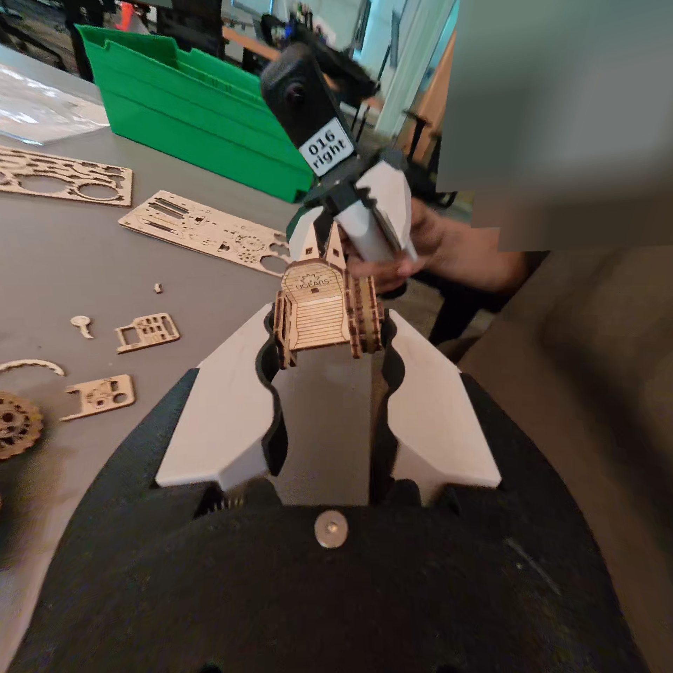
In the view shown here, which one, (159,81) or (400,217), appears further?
(159,81)

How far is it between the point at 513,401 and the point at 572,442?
4.1 cm

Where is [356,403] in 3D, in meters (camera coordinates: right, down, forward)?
(0.016, 0.054, 0.226)

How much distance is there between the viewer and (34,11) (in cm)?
313.7

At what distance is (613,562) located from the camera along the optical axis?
0.13 m

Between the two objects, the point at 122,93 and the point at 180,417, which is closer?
the point at 180,417

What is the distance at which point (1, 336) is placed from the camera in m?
0.17

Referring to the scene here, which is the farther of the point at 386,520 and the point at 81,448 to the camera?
the point at 81,448

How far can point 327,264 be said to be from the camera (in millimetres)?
115

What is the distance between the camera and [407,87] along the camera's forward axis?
4.42m

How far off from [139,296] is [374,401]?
209mm

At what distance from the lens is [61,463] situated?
141mm

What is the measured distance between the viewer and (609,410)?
148 mm

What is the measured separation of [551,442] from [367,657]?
181mm

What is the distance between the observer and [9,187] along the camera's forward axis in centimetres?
25.3

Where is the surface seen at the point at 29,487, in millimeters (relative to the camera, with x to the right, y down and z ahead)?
(-143, 70, 131)

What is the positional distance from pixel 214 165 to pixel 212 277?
0.798 ft

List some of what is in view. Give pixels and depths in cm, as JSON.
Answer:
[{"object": "wooden model", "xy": [320, 320], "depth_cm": 11.8}, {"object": "grey table", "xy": [73, 262], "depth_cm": 22.5}, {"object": "green bin", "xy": [189, 109], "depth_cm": 35.9}]
